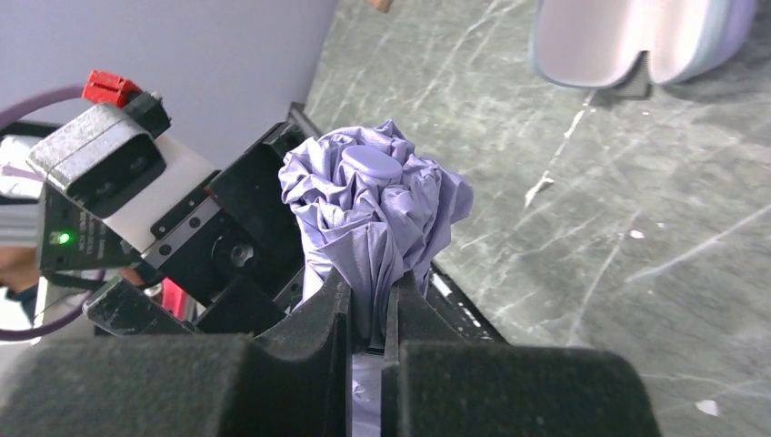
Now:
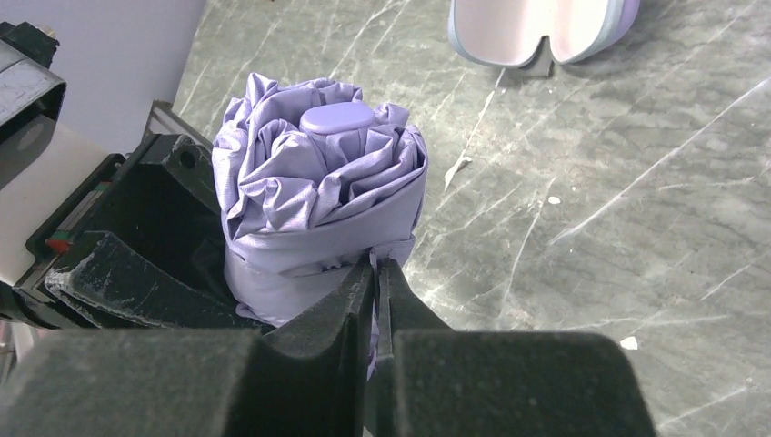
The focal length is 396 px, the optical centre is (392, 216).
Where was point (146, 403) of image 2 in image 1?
on the gripper
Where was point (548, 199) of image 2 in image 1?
[630, 233]
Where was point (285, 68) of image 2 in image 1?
[392, 78]
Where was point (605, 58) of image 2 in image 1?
[716, 77]
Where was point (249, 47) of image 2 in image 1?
[364, 57]
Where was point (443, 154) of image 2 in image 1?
[526, 172]
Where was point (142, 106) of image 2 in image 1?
[282, 107]
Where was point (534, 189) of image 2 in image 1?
[615, 220]
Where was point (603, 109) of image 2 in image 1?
[706, 137]
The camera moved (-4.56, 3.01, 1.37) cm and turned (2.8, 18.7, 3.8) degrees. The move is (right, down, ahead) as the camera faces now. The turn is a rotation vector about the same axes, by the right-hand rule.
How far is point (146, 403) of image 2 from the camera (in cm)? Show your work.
In image 1: it moves with the camera, so can't triangulate
Estimated depth ≈ 3.1 cm
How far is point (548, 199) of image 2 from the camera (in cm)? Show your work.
In image 1: (630, 233)
Lens distortion: small
Corrected for the turn = (630, 233) rotated by (-2.8, -18.7, -3.8) degrees = (480, 239)
Disparity in x = 480 − 548 = -68 px
Pixels from centre = 480 − 392 = 88 px
Depth = (focal length × move right − pixels from centre × move ahead) / disparity = (396 × (-4.56) − 88 × 1.37) / (-68) = (-1805.76 − 120.56) / (-68) = -1926.32 / (-68) = 28.3 cm
